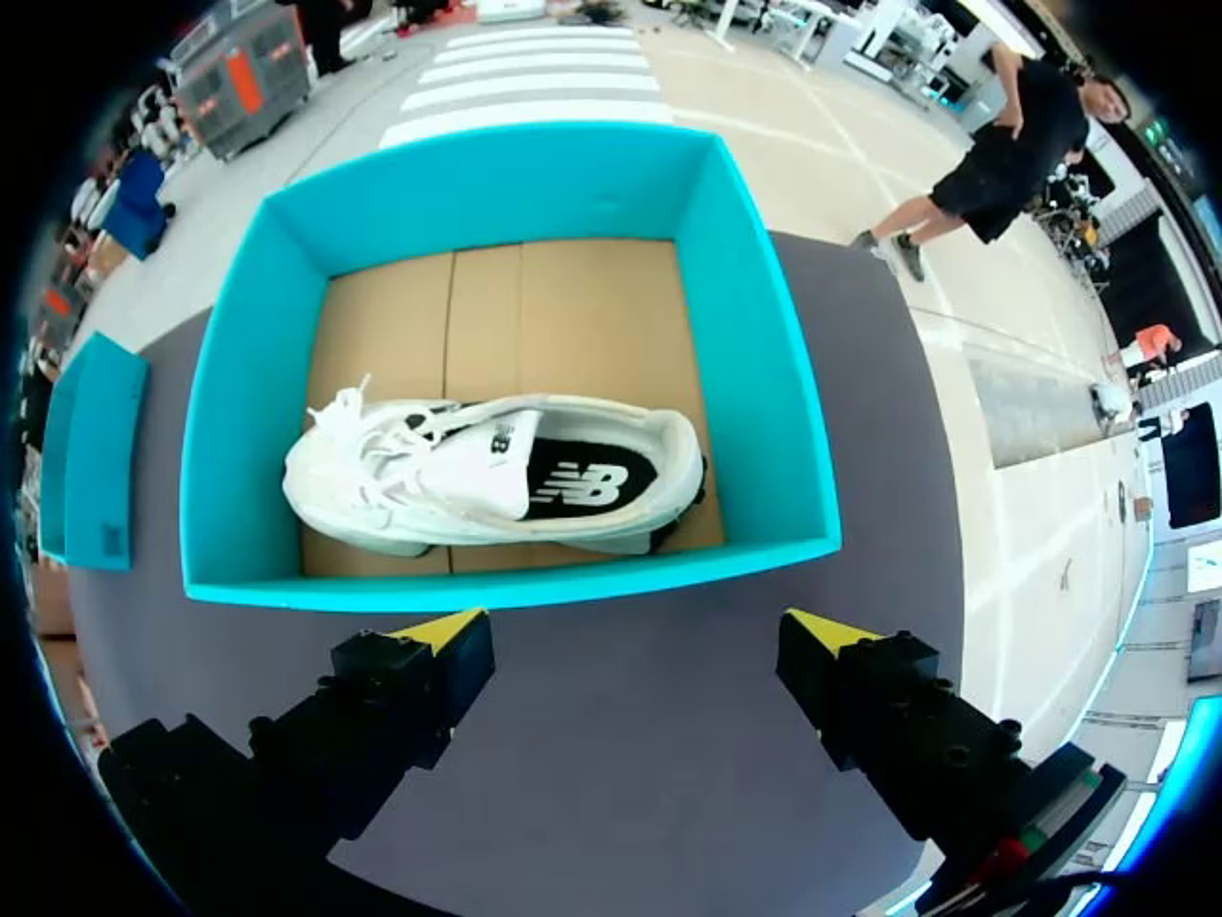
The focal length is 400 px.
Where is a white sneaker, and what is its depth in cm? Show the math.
Position in the image: (401, 478)
Endpoints: (487, 544), (500, 399)
Size in the image = sqrt((500 - 487)^2 + (544 - 399)^2) = 146 px
Physical size: about 7.3 cm
Depth = focal length * physical size / size in the image = 400 * 7.3 / 146 = 20.0 cm
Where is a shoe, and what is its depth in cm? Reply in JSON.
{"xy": [909, 253], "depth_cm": 147.4}
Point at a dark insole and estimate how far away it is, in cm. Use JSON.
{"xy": [579, 478], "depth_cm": 25.3}
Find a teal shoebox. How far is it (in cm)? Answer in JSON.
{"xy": [541, 182], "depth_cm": 25.0}
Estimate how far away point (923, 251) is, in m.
1.586
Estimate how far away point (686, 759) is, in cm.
27.1
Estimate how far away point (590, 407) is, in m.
0.218
